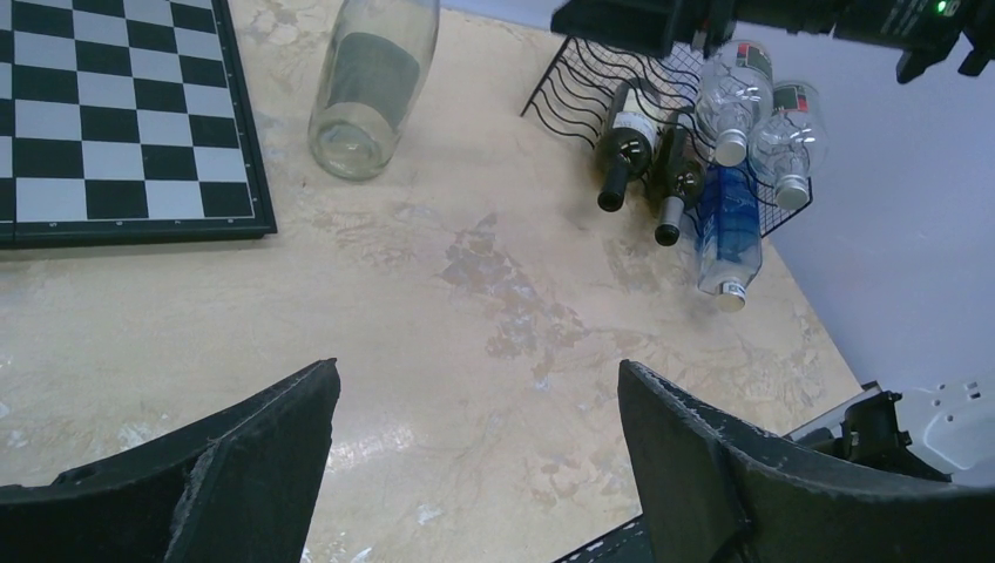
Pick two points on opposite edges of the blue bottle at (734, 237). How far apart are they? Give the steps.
Actual size ≈ 7.3 cm
Endpoints: (700, 239), (759, 236)
Size in the image = √((759 − 700)² + (239 − 236)²) = 59 px
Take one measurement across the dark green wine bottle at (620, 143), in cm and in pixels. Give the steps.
Actual size ≈ 7.0 cm
Endpoints: (600, 136), (652, 154)
Size in the image = √((652 − 600)² + (154 − 136)²) = 55 px
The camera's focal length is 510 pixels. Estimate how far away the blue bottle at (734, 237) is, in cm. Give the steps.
Depth = focal length × actual size / size in the image = 510 × 7.3 / 59 = 63.1 cm
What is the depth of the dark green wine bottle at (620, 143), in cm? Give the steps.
Depth = focal length × actual size / size in the image = 510 × 7.0 / 55 = 64.9 cm
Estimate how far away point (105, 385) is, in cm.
32.4
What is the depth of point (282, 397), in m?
0.108
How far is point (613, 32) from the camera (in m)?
0.292
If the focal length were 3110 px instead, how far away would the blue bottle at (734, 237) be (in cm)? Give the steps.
Depth = focal length × actual size / size in the image = 3110 × 7.3 / 59 = 384.8 cm
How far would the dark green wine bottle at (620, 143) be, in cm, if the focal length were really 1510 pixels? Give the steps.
Depth = focal length × actual size / size in the image = 1510 × 7.0 / 55 = 192.2 cm
